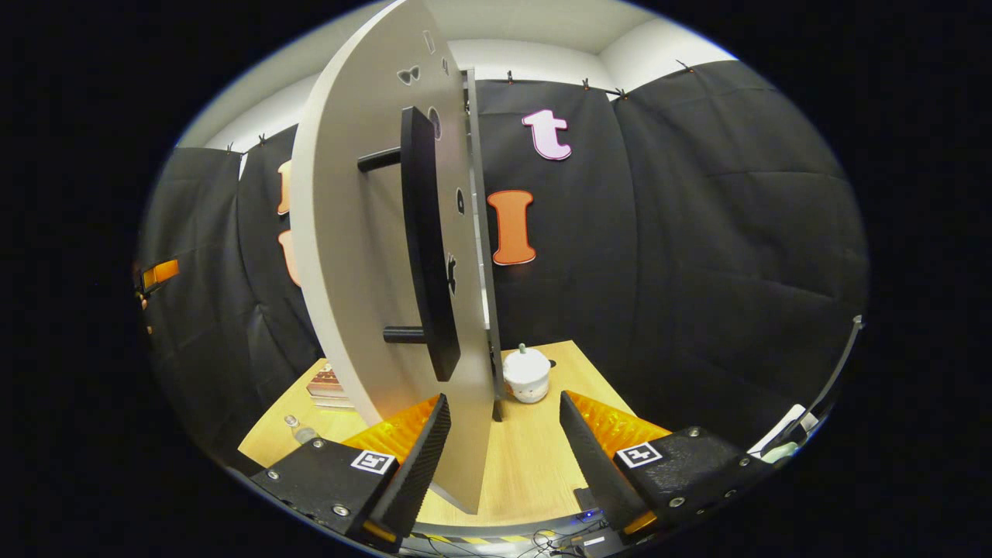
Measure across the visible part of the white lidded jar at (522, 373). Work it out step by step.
True size ≈ 4.3 cm
Edge pixels: (503, 370), (549, 377)
Size in pixels = √((549 − 503)² + (377 − 370)²) = 47 px
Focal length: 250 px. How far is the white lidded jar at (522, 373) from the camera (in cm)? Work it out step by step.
Depth = focal length × true size ÷ size in pixels = 250 × 4.3 ÷ 47 = 22.9 cm
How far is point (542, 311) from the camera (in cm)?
35.7
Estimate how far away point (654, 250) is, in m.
0.311
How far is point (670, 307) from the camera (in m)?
0.288
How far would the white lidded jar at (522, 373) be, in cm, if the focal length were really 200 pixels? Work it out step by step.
Depth = focal length × true size ÷ size in pixels = 200 × 4.3 ÷ 47 = 18.3 cm
